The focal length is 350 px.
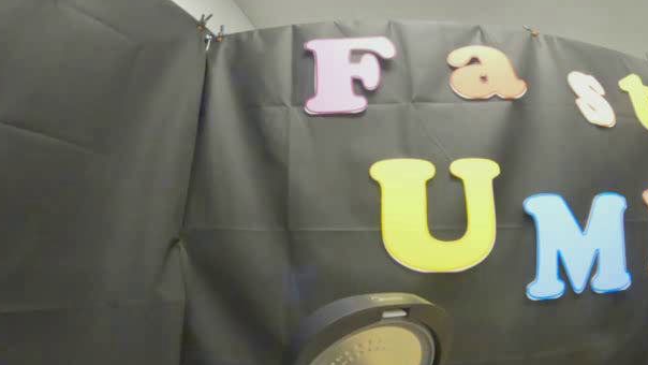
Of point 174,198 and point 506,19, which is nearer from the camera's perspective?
point 174,198

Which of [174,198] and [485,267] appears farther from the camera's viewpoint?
[174,198]

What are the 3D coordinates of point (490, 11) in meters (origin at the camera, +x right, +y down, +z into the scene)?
(1.305, -1.519, 2.100)

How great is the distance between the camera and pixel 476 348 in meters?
0.69

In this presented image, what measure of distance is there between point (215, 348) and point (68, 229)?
21.38 inches

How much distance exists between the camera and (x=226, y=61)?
113.4 centimetres

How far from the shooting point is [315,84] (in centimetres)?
105.2

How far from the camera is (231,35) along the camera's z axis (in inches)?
47.25

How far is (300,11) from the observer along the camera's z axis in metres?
2.58

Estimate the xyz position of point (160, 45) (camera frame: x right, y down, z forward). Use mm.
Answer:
(-502, -521, 937)

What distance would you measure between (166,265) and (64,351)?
39.3cm

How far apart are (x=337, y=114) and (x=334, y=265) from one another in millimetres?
491

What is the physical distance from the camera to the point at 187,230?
91.8cm

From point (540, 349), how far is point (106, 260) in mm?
1081

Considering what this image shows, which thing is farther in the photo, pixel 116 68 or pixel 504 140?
pixel 504 140

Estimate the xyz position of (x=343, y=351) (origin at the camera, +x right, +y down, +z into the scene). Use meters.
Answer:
(0.030, 0.237, 0.380)

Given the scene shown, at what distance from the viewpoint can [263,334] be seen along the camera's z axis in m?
0.81

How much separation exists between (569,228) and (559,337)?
32.3 cm

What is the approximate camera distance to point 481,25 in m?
1.04

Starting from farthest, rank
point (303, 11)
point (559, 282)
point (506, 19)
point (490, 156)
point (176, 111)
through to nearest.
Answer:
point (303, 11) > point (506, 19) > point (176, 111) > point (490, 156) > point (559, 282)

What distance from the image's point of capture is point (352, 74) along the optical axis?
1041mm

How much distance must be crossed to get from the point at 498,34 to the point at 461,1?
5.046 ft

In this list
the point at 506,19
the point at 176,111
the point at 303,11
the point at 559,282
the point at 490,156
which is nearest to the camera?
the point at 559,282
